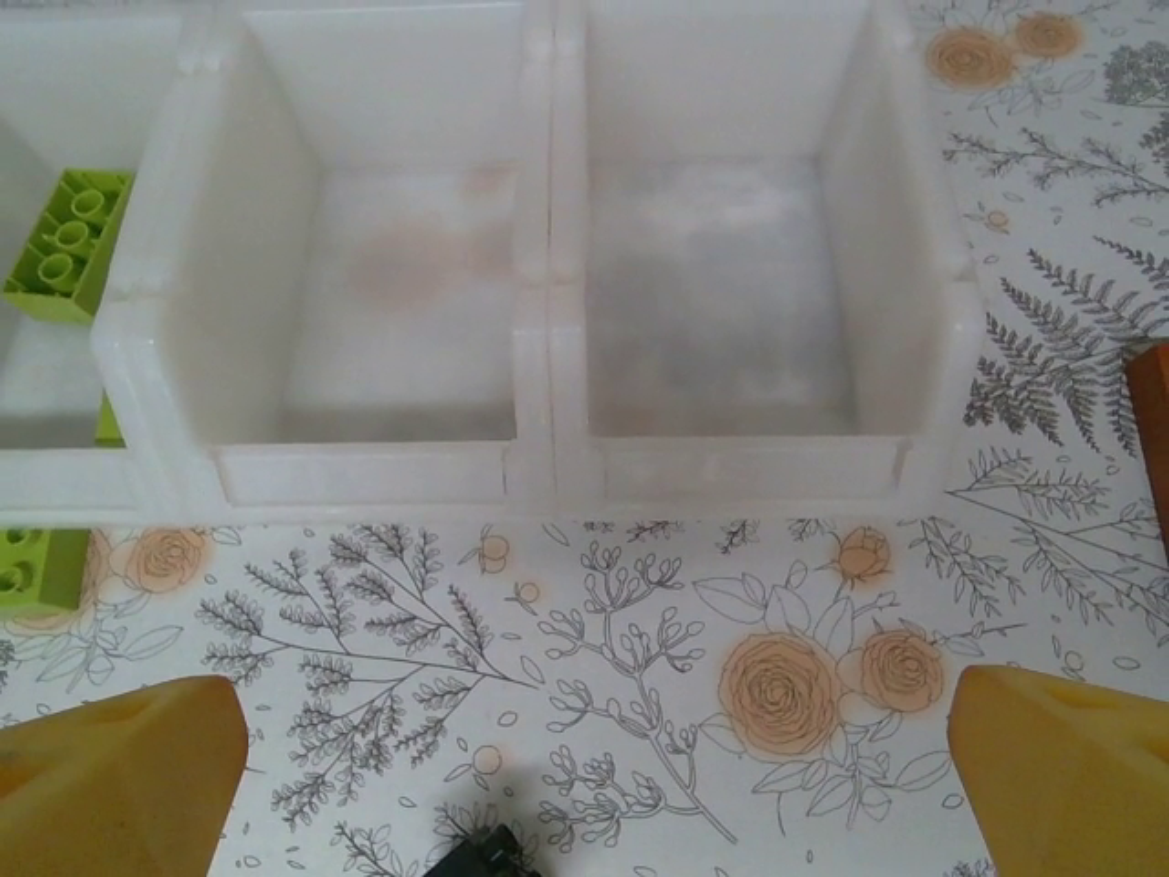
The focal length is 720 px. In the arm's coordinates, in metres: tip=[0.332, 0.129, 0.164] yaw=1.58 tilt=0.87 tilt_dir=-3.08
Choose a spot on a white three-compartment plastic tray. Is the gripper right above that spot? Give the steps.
White three-compartment plastic tray: at (494, 256)
Going straight down, the gripper lands at: (622, 740)
Error right in the picture: about -0.047 m
Error up in the picture: about 0.186 m
Picture right, in the arm's axes = (cos(yaw), sin(yaw)) = (cos(1.58), sin(1.58)) = (-0.009, 1.000)
Picture up, in the arm's axes = (-sin(yaw), cos(yaw)) = (-1.000, -0.009)
Move = error right * picture right + error up * picture up = -0.047 * (-0.009, 1.000) + 0.186 * (-1.000, -0.009) = (-0.186, -0.049) m
Target = tip + move = (0.332, 0.129) + (-0.186, -0.049) = (0.146, 0.080) m
Length of the move = sqrt((-0.186)^2 + (-0.049)^2) = 0.192 m
Lined up (within 0.02 m)? 0.192 >= 0.02, so no
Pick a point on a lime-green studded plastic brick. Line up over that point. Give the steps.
Lime-green studded plastic brick: at (55, 284)
Going straight down, the gripper lands at: (622, 740)
Error right in the picture: about -0.216 m
Error up in the picture: about 0.166 m
Picture right, in the arm's axes = (cos(yaw), sin(yaw)) = (cos(1.58), sin(1.58)) = (-0.009, 1.000)
Picture up, in the arm's axes = (-sin(yaw), cos(yaw)) = (-1.000, -0.009)
Move = error right * picture right + error up * picture up = -0.216 * (-0.009, 1.000) + 0.166 * (-1.000, -0.009) = (-0.164, -0.217) m
Target = tip + move = (0.332, 0.129) + (-0.164, -0.217) = (0.168, -0.088) m
Length of the move = sqrt((-0.164)^2 + (-0.217)^2) = 0.272 m
Lined up already (within 0.02 m)? 0.272 >= 0.02, so no
